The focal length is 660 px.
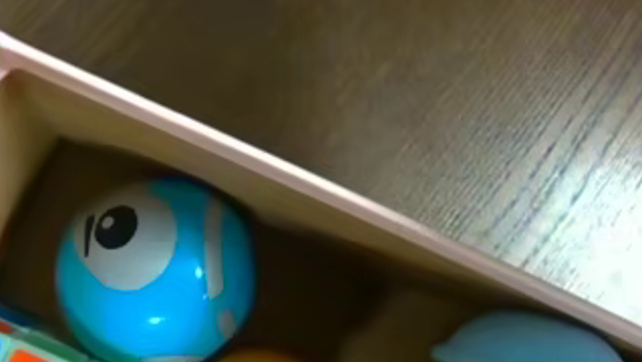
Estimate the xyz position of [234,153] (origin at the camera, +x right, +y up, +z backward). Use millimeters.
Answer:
(-18, 6, -136)

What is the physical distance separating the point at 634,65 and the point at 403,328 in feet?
0.487

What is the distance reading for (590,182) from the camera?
0.274 meters

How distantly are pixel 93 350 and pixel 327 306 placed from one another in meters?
0.092

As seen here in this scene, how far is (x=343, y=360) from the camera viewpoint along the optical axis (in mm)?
240

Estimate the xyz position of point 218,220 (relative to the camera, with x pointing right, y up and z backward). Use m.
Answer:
(-0.030, -0.011, -0.185)

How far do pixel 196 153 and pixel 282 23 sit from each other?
11.7 centimetres

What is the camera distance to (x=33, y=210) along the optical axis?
0.715ft

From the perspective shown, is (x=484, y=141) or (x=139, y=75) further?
(x=484, y=141)

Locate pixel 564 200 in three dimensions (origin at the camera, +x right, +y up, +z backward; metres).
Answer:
(0.097, -0.008, -0.270)

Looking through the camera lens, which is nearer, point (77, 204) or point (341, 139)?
point (77, 204)

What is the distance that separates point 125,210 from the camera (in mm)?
175

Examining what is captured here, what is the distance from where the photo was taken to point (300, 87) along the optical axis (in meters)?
0.249

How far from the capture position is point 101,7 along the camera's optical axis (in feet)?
0.770

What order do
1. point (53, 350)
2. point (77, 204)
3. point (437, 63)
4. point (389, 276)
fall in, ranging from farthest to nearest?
1. point (437, 63)
2. point (389, 276)
3. point (77, 204)
4. point (53, 350)

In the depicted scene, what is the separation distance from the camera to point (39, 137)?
19.7 cm

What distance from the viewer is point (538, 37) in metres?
0.276

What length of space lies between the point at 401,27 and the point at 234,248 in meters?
0.123

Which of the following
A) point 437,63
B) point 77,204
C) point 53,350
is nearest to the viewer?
point 53,350

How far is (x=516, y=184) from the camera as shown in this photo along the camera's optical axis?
266mm

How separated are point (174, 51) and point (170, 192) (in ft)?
0.253

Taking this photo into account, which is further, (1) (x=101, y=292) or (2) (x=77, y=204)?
(2) (x=77, y=204)

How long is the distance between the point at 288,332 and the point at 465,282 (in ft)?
0.262
